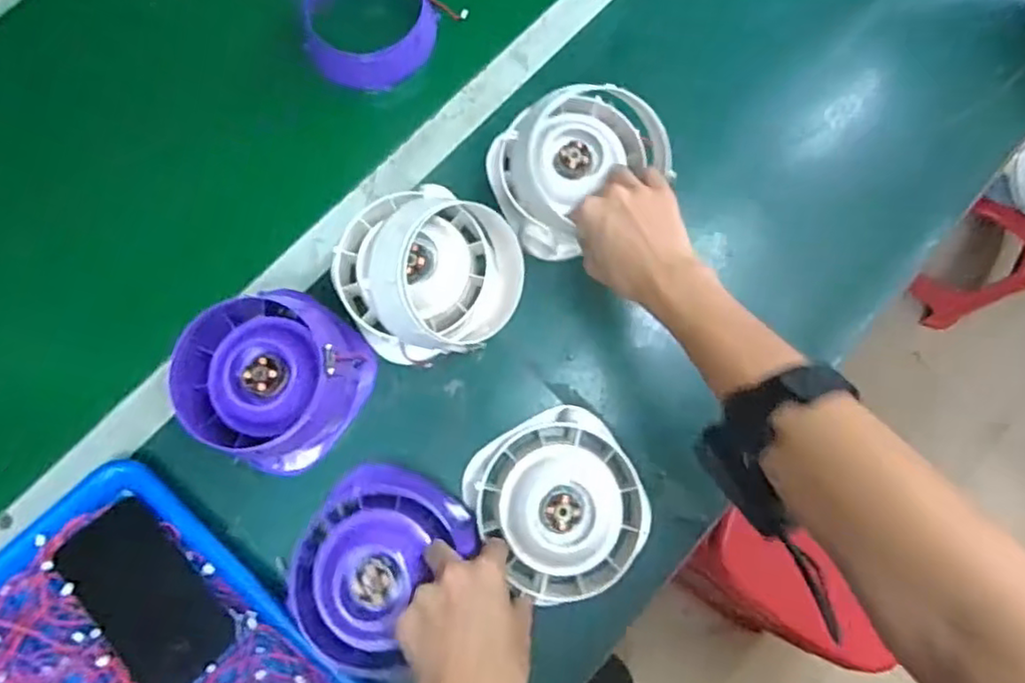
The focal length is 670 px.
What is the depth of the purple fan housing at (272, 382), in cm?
53.5
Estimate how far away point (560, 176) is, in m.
0.537
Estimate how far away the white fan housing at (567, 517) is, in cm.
53.6
